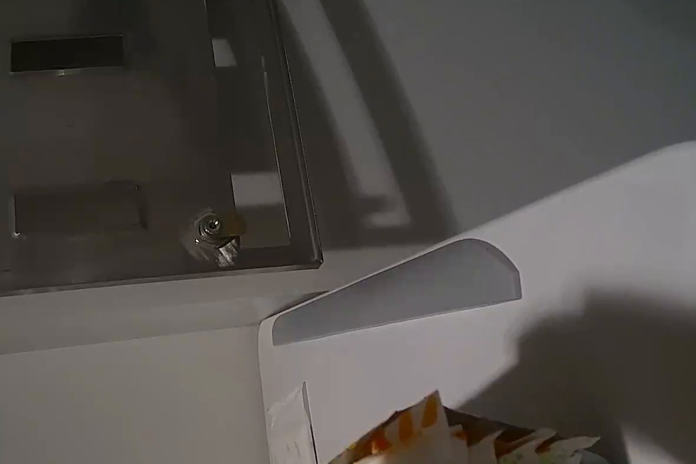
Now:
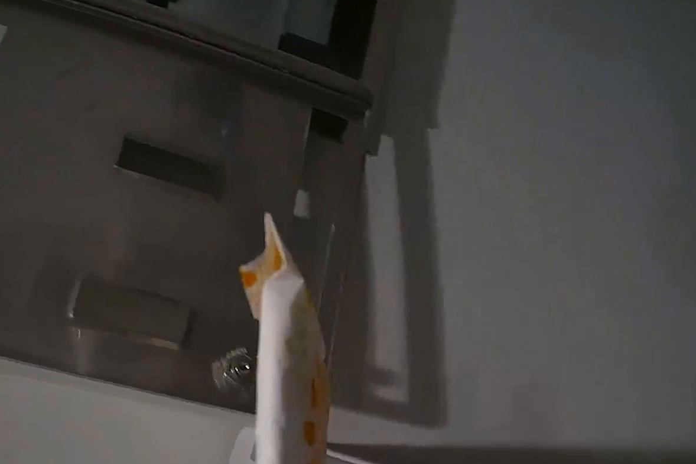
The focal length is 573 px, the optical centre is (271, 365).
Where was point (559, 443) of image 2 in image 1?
hidden
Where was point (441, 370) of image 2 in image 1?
[434, 178]
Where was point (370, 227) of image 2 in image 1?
[307, 54]
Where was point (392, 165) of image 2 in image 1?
out of view
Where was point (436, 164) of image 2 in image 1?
out of view
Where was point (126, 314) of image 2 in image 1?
[71, 214]
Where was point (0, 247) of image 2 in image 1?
out of view
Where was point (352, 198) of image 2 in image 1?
[273, 22]
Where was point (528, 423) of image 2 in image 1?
hidden
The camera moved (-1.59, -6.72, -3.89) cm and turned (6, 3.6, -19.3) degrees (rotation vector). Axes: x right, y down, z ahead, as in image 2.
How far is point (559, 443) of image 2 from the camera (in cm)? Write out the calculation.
Same point in image 1: hidden, so can't triangulate
Estimated depth ≈ 60.2 cm
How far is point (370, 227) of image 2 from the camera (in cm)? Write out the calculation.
Same point in image 1: (307, 54)
Lens distortion: too large to triangulate
Estimated depth ≈ 55.5 cm
